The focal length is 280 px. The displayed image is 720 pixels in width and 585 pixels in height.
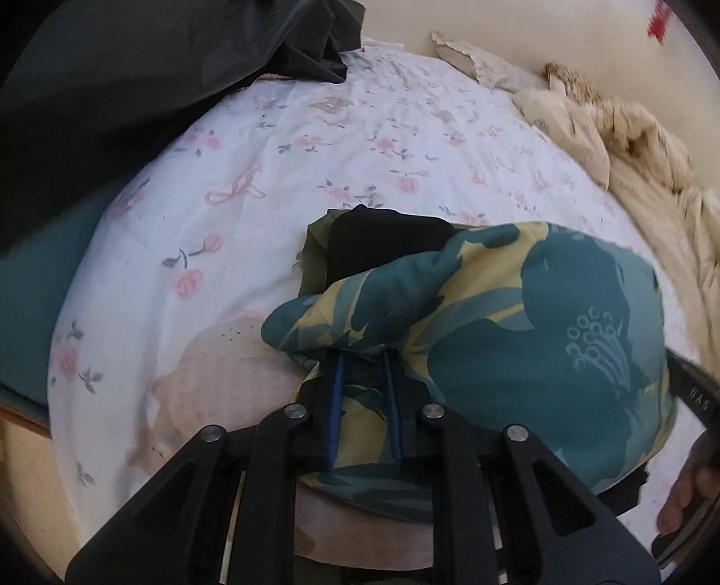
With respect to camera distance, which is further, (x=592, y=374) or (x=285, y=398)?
(x=285, y=398)

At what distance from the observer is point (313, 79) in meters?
0.360

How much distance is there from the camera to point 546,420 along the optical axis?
7.0cm

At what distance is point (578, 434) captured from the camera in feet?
0.211

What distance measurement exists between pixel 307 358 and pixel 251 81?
0.399m

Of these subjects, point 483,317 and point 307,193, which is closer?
point 483,317

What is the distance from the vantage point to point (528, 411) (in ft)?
0.242

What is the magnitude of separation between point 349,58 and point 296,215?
61.8 cm

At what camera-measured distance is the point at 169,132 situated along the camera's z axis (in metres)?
0.185

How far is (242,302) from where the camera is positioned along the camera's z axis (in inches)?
5.80

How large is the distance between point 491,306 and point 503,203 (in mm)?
216

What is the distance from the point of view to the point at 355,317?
3.98 inches

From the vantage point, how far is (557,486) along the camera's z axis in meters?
0.042

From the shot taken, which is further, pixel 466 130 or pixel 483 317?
pixel 466 130

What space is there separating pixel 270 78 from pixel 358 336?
0.430 m

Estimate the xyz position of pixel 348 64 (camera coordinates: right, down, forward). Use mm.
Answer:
(-28, -523, 480)

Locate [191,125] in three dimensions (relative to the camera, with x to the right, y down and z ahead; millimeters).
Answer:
(-176, -173, 211)
